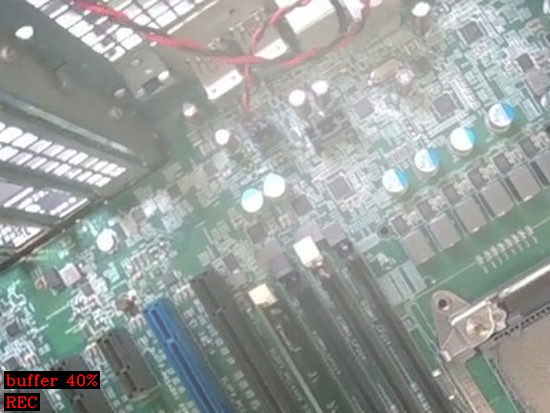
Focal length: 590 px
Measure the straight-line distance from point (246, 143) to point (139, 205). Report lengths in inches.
1.8
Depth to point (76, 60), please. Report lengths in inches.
7.0
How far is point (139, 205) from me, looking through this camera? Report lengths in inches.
8.8
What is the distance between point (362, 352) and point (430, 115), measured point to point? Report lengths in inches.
3.4
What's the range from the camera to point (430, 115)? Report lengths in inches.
8.1
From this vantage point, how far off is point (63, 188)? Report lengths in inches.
7.8
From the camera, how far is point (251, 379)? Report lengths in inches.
7.8
